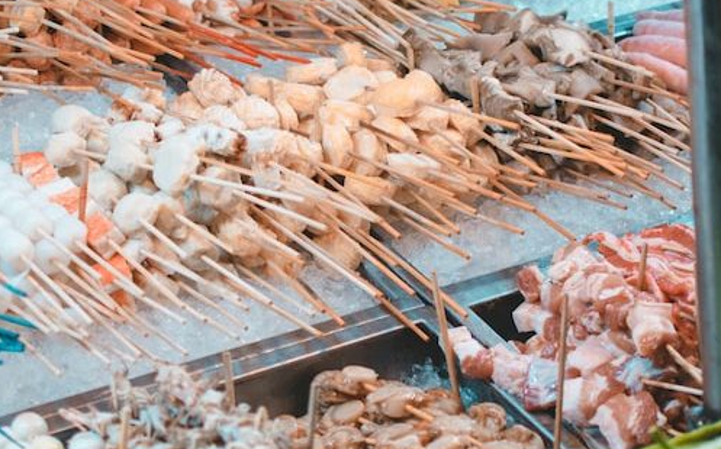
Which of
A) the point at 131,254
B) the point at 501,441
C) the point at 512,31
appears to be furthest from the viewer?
the point at 512,31

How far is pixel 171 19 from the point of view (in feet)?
17.4

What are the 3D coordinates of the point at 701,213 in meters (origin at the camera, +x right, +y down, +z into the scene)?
(0.52, -0.02, 2.47)

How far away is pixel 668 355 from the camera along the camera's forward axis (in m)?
3.45

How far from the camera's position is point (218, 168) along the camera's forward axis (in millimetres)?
4082

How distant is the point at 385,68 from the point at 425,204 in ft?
2.40

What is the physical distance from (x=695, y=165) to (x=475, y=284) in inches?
60.5

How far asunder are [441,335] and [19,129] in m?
1.79

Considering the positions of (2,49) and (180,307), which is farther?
(2,49)

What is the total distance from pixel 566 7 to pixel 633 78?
1083 millimetres

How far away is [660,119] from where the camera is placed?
4543mm

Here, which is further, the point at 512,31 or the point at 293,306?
the point at 512,31

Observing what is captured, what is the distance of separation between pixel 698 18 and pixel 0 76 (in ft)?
10.4

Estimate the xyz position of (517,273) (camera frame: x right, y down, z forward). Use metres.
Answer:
(0.39, 0.12, 4.02)

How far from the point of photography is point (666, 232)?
394cm

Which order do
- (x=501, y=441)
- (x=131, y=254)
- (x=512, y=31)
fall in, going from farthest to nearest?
1. (x=512, y=31)
2. (x=131, y=254)
3. (x=501, y=441)

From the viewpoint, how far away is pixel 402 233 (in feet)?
14.1

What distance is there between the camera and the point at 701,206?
2473 millimetres

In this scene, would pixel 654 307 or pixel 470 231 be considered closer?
pixel 654 307

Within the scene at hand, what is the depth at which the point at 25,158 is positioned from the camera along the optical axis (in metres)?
4.31

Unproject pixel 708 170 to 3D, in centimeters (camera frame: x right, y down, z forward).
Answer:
(52, -8, 244)

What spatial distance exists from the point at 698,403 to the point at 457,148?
4.03 ft

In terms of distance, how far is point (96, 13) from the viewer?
5.24m
